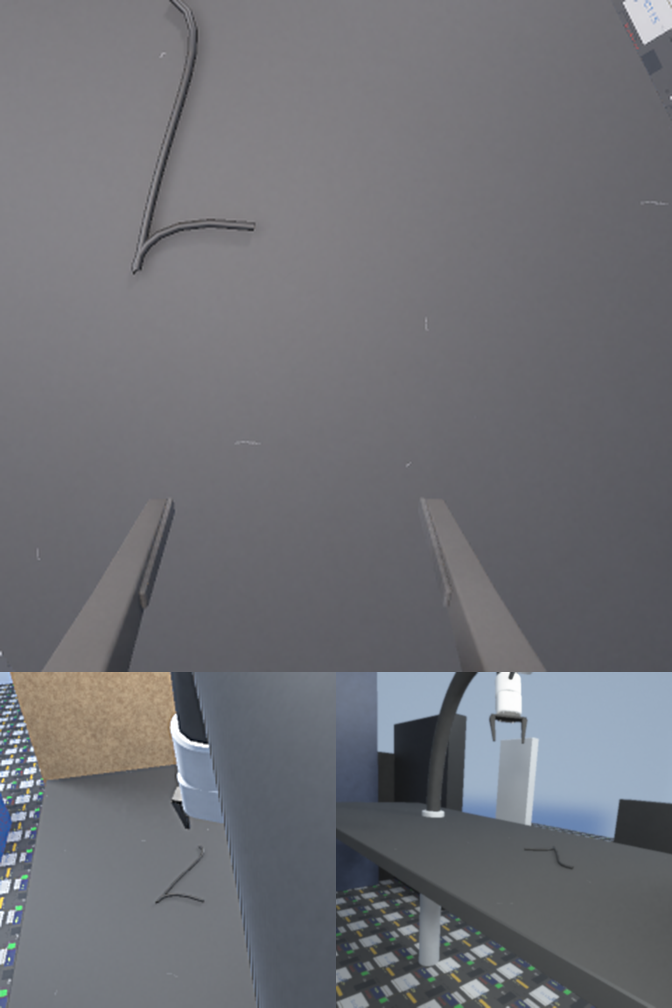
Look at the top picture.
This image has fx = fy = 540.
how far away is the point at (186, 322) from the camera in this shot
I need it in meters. 0.396 m
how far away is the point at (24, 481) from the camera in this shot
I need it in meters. 0.403 m
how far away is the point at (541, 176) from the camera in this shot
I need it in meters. 0.398 m
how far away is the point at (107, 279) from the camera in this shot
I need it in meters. 0.389 m
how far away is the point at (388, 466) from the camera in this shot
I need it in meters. 0.416 m
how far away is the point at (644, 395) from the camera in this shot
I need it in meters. 0.421 m
